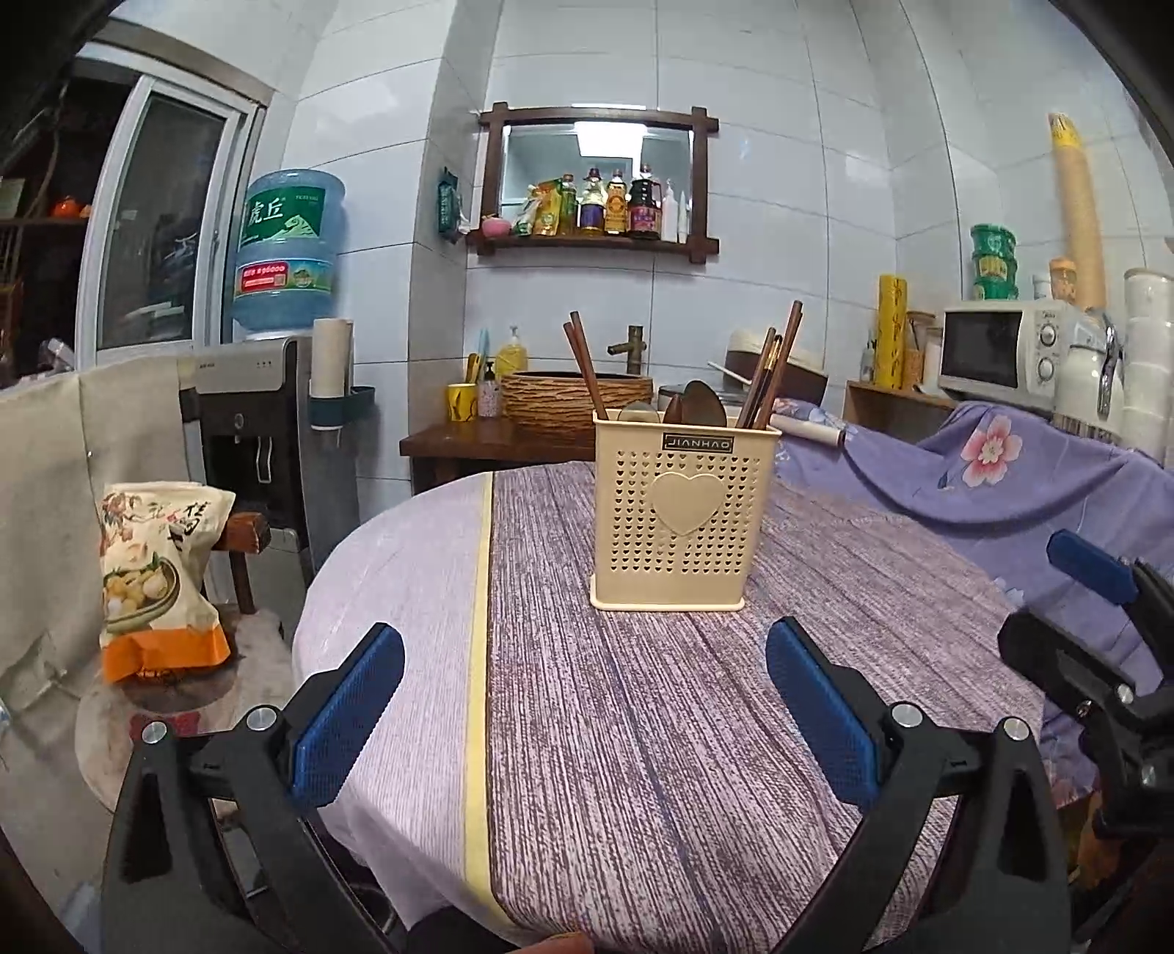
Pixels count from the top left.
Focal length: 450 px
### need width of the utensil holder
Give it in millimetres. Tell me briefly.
About 131 mm.

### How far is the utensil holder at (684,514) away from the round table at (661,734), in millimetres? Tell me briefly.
About 164 mm, straight-line.

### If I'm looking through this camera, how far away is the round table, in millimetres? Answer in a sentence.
The round table sits about 231 mm away.

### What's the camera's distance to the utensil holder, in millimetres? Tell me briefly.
Roughly 335 mm from the viewpoint.

